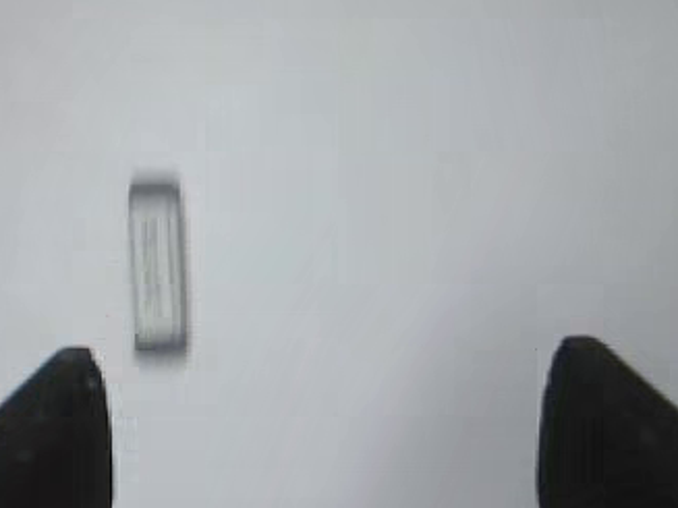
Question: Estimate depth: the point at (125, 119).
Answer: 320 millimeters

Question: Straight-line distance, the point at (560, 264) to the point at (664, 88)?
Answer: 66 millimeters

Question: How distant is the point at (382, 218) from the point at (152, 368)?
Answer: 85 millimeters

